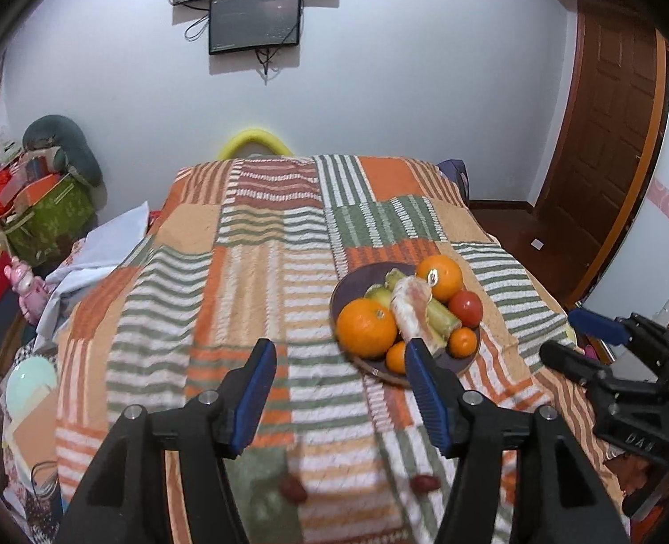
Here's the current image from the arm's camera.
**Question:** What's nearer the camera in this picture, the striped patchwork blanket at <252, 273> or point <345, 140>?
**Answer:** The striped patchwork blanket at <252, 273>.

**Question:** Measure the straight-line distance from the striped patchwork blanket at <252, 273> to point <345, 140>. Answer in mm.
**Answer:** 1136 mm.

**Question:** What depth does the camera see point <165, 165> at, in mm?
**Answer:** 1113 mm.

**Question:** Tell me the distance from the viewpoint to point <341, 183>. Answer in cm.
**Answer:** 57.1 cm.

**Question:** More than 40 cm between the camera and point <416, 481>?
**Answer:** Nope.

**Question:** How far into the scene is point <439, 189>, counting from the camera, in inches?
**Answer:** 22.6 in.

